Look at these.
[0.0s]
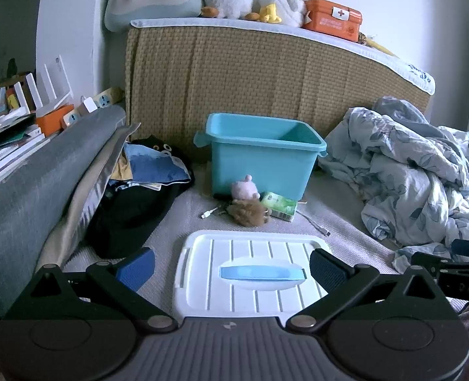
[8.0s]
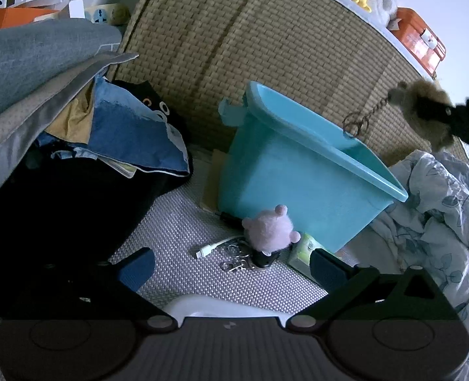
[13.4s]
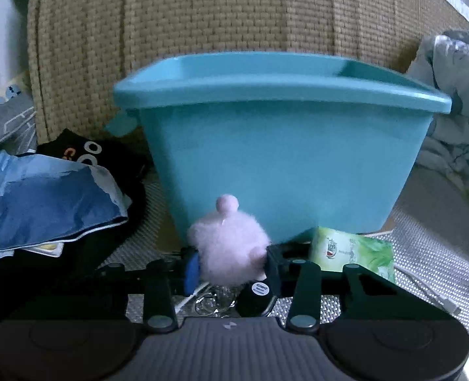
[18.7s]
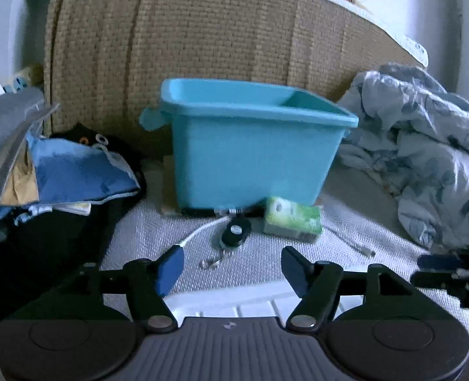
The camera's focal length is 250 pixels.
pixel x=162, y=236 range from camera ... 0.284 metres.
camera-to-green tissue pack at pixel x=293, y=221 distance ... 0.296 metres.
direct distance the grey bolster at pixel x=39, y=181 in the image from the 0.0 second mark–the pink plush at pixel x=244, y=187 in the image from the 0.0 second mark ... 0.370 metres.
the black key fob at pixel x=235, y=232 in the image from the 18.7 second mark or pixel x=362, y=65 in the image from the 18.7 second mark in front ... The black key fob at pixel x=235, y=232 in the image from the 18.7 second mark.
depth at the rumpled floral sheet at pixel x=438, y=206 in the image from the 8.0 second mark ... 0.330 metres.
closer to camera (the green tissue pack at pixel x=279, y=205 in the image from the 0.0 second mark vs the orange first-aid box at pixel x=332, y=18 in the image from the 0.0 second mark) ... The green tissue pack.
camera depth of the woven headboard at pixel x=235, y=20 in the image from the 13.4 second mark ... 0.303 metres.
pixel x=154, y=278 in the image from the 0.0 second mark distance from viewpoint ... 0.343 metres.
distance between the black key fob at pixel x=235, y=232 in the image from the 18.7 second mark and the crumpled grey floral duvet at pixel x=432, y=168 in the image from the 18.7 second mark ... 0.351 metres.
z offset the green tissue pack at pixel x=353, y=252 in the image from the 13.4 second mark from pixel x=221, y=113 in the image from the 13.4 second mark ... 0.043 metres.
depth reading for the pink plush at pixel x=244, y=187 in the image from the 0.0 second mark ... 0.488 metres.
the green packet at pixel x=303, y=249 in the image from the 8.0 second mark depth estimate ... 0.295 metres.
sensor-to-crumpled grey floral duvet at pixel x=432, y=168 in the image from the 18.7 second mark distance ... 0.318 metres.
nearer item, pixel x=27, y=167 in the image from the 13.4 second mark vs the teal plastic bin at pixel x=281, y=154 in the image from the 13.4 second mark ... The teal plastic bin at pixel x=281, y=154 in the image from the 13.4 second mark.
